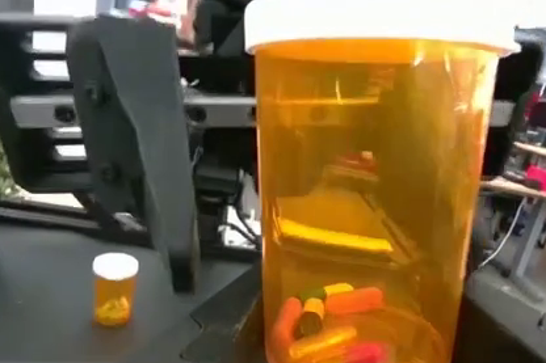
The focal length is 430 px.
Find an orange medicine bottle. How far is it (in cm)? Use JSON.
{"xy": [376, 70], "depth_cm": 6.6}
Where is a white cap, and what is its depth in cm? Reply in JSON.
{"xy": [442, 11], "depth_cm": 6.3}
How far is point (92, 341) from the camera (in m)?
0.432
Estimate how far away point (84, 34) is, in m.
0.111
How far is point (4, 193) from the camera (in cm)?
49.9
